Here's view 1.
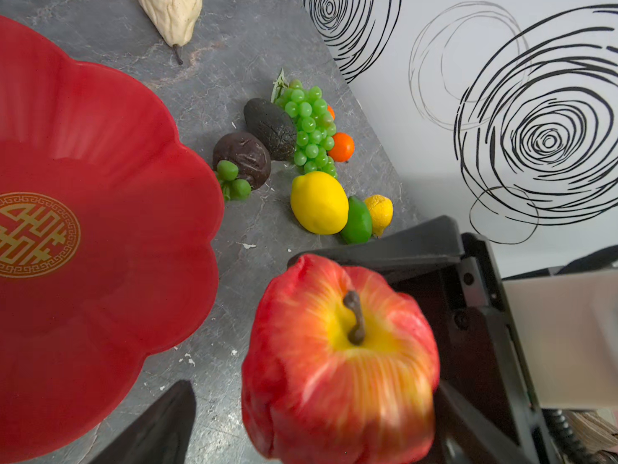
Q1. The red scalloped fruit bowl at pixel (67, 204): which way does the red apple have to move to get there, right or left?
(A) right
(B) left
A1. (B)

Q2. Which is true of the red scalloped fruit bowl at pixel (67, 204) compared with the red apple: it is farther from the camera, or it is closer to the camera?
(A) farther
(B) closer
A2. (A)

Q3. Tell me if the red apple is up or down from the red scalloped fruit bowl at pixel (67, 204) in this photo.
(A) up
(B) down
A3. (B)

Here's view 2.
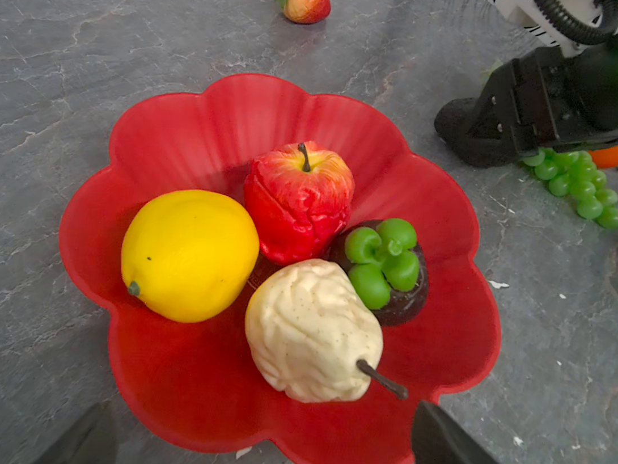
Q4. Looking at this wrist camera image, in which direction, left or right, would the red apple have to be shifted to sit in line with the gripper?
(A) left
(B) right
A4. (A)

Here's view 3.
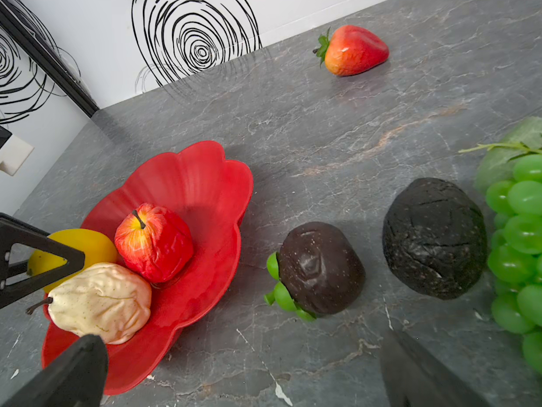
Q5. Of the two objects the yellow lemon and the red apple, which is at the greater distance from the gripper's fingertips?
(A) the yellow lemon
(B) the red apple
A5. (A)

